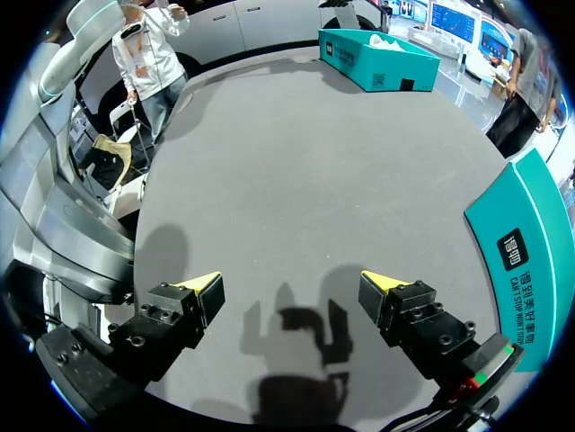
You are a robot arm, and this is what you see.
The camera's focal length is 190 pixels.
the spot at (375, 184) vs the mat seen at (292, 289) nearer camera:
mat seen at (292, 289)
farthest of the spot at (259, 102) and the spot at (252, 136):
spot at (259, 102)
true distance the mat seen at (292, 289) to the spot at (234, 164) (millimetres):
247
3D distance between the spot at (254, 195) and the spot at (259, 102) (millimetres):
309
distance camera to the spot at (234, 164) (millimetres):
347
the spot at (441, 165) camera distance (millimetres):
289
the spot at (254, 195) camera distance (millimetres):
304
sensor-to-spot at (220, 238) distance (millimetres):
274
